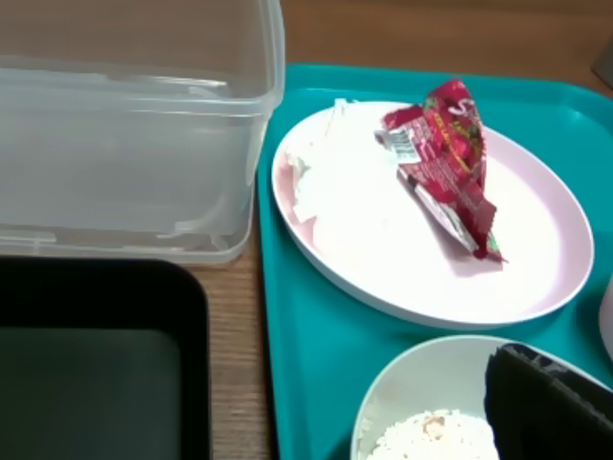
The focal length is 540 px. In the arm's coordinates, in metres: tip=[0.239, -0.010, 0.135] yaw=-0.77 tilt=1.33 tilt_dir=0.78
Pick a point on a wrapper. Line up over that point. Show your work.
Wrapper: pixel (450, 164)
Going straight down, the gripper lands: below the image
Offset right in the image ≈ 0.150 m
Offset up in the image ≈ 0.214 m
Image right, in the arm's axes = (cos(yaw), sin(yaw)) = (cos(-0.77), sin(-0.77)) = (0.718, -0.696)
Image up, in the arm's axes = (-sin(yaw), cos(yaw)) = (0.696, 0.718)
Move = offset right × image right + offset up × image up = 0.150 × (0.718, -0.696) + 0.214 × (0.696, 0.718) = (0.257, 0.049) m
Target = tip + move = (0.239, -0.010) + (0.257, 0.049) = (0.496, 0.039) m
Distance to move = √(0.257² + 0.049²) = 0.262 m
Lined up before moving (within 0.02 m)? 0.262 ≥ 0.02, so no
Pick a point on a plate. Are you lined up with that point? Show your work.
Plate: pixel (365, 232)
Going straight down, the gripper lands: below the image
Offset right in the image ≈ 0.092 m
Offset up in the image ≈ 0.169 m
Image right, in the arm's axes = (cos(yaw), sin(yaw)) = (cos(-0.77), sin(-0.77)) = (0.718, -0.696)
Image up, in the arm's axes = (-sin(yaw), cos(yaw)) = (0.696, 0.718)
Move = offset right × image right + offset up × image up = 0.092 × (0.718, -0.696) + 0.169 × (0.696, 0.718) = (0.184, 0.057) m
Target = tip + move = (0.239, -0.010) + (0.184, 0.057) = (0.423, 0.047) m
Distance to move = √(0.184² + 0.057²) = 0.193 m
Lined up (within 0.02 m)? 0.193 ≥ 0.02, so no
